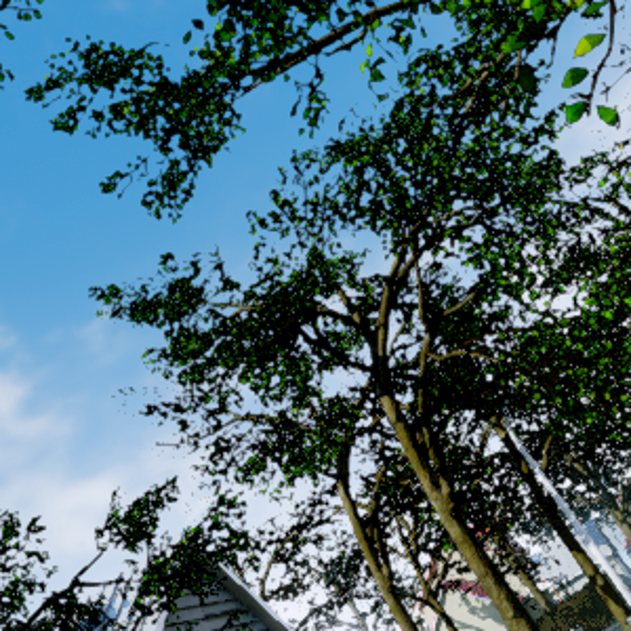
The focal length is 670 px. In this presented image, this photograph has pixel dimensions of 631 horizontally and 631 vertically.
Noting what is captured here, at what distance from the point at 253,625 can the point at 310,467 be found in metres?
4.45

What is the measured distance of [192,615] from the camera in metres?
13.5

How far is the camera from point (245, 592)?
15018mm

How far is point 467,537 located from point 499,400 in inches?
120

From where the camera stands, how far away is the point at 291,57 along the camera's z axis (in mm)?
11988

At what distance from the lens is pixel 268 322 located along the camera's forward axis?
15816mm

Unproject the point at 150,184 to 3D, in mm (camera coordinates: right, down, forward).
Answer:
(-3491, -2812, 13632)

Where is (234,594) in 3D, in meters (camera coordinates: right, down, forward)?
(-1.81, 5.81, 15.03)

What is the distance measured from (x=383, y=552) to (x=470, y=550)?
26.0 ft

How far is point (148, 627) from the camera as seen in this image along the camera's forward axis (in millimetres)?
12222

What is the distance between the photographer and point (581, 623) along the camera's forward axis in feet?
145

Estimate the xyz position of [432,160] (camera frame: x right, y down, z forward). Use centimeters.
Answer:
(192, -267, 1121)

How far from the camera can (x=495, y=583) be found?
1520 centimetres

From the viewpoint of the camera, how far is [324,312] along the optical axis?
61.5 ft

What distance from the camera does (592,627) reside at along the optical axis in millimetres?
43800
